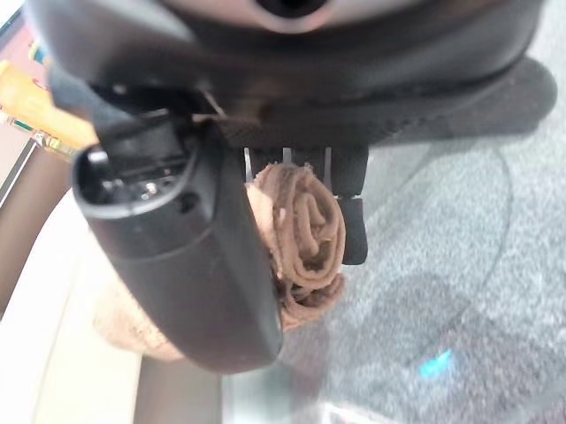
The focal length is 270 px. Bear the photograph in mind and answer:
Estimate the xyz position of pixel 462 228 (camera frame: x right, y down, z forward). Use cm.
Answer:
(28.7, 1.3, 42.4)

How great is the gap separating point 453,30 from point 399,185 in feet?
1.71

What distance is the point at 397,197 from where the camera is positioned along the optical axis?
51.3cm

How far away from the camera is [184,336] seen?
0.246 ft

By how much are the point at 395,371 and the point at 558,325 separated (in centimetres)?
20.7

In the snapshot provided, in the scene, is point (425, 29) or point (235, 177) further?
point (235, 177)

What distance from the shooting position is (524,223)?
1.245ft

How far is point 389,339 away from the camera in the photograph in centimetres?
41.8

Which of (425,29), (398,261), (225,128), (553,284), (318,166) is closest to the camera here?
(425,29)

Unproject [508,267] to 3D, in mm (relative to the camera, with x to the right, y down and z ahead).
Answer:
(316, 66, 369)

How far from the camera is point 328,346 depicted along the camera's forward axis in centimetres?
47.2

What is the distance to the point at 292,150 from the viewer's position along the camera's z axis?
10.3cm

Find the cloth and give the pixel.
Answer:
(306, 235)

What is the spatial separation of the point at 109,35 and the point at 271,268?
0.07 meters

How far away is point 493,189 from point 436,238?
112 millimetres

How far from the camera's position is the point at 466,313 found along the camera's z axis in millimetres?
375

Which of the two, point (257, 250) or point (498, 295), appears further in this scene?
point (498, 295)

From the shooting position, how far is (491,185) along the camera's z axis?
0.42 meters
